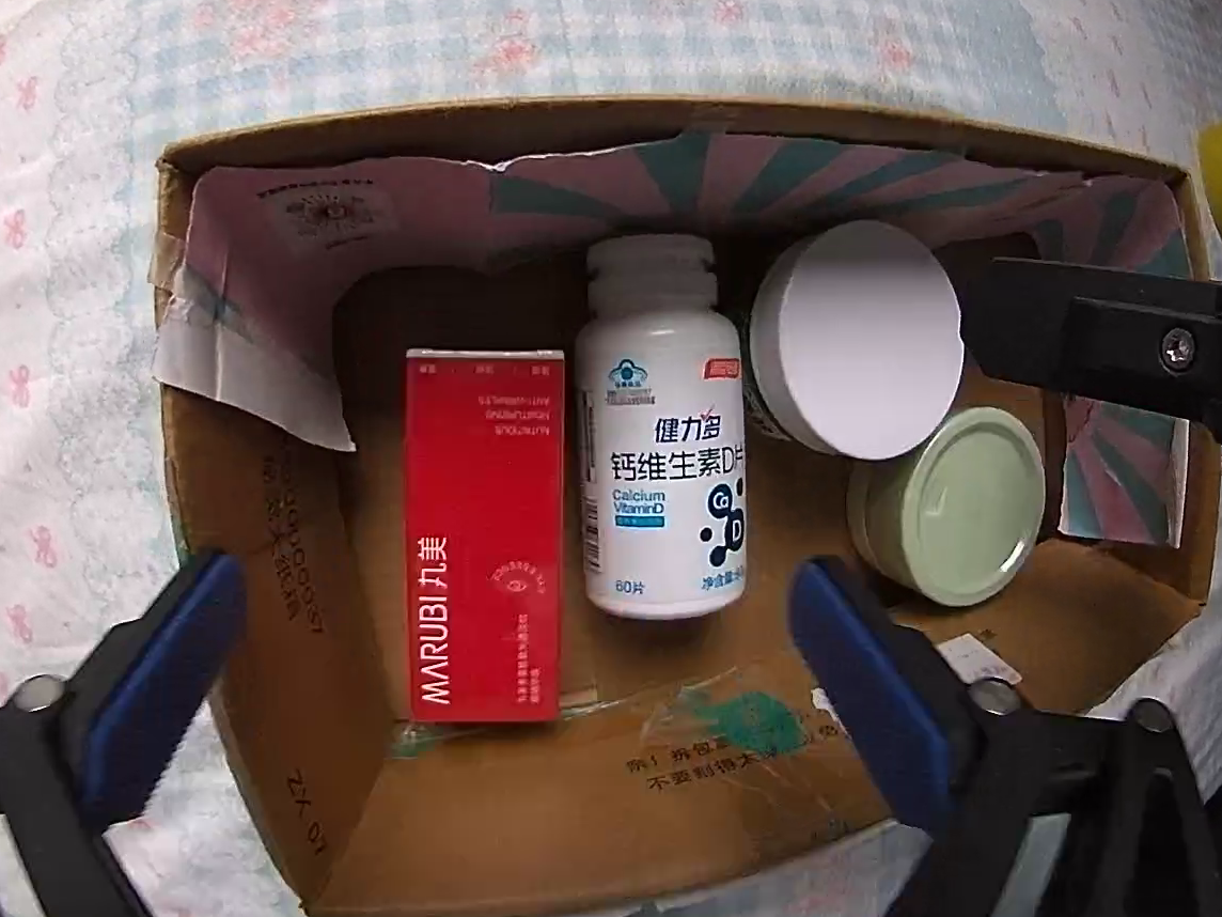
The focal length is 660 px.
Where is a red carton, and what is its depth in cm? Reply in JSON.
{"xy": [481, 447], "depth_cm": 16.4}
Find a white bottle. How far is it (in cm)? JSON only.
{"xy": [654, 356], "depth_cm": 16.6}
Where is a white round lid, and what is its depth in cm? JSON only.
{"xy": [855, 316], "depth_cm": 16.4}
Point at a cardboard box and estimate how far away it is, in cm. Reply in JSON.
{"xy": [689, 765], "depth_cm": 15.1}
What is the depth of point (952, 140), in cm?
12.6
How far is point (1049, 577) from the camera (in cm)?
18.6
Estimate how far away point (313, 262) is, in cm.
16.4
